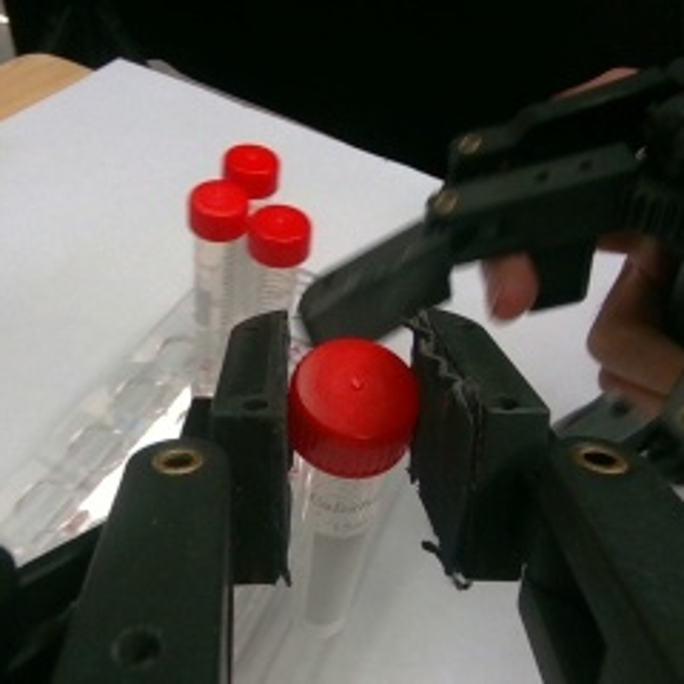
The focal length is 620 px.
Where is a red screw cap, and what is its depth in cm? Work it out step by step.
Pixel: (215, 198)
Endpoints: (218, 180), (218, 240)
Apparent size = 240 - 180 = 60 px
Physical size ≈ 2.1 cm
Depth = focal length · physical size / apparent size = 620 · 2.1 / 60 = 21.7 cm
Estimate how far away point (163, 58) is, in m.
1.34
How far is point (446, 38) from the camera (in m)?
0.88
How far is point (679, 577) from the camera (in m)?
0.05
